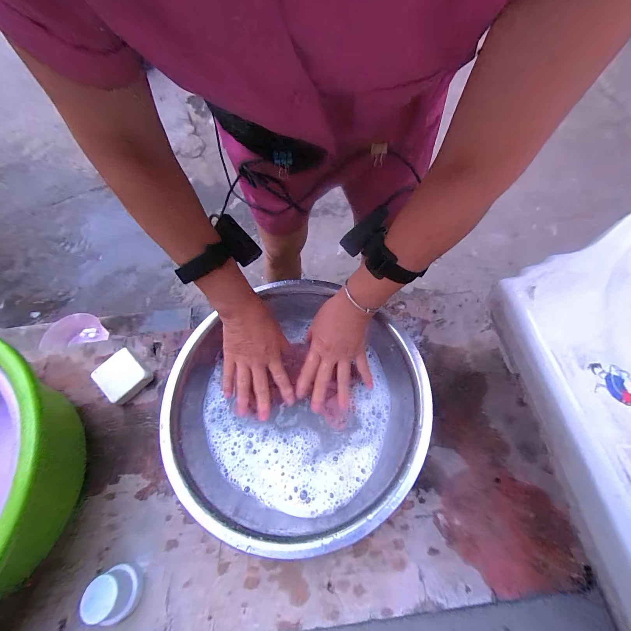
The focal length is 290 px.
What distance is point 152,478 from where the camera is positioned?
1.523ft

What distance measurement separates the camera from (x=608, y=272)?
30.0 centimetres

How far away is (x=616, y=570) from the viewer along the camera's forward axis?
0.725 ft

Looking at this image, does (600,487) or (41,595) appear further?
(41,595)

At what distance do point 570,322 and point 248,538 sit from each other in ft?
1.323

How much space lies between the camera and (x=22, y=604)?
38.4 cm

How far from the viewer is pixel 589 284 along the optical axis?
297 mm

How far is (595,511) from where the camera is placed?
230 millimetres

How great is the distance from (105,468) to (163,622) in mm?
231

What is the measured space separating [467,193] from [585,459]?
24.6 cm

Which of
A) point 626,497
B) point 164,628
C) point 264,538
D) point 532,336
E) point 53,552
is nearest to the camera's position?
point 626,497

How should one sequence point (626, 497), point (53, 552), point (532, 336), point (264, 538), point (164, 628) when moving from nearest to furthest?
1. point (626, 497)
2. point (532, 336)
3. point (264, 538)
4. point (164, 628)
5. point (53, 552)

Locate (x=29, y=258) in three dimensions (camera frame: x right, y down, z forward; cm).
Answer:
(-139.7, -27.9, 141.9)

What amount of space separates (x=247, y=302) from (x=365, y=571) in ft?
1.271

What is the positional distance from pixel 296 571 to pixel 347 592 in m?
0.069

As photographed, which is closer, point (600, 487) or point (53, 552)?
point (600, 487)

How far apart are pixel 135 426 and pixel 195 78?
0.508 metres

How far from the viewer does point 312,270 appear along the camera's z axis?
1.285 metres

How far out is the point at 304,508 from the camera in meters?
0.392

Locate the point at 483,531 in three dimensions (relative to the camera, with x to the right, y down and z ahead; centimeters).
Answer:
(23.3, 30.0, 40.3)

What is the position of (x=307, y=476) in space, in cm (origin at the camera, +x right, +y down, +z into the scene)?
(-1.1, 23.0, 41.3)

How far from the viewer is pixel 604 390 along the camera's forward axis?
251mm

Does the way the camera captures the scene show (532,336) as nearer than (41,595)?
Yes
